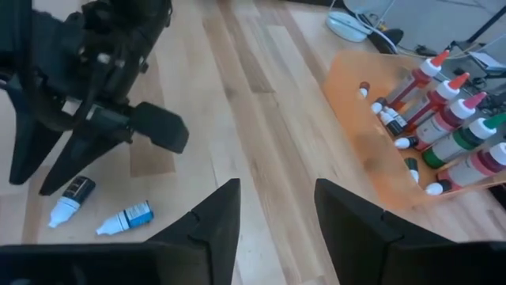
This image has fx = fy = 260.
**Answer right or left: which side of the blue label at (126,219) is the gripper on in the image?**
right

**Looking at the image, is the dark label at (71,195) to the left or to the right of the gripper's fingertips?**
left

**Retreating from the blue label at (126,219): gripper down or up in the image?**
up

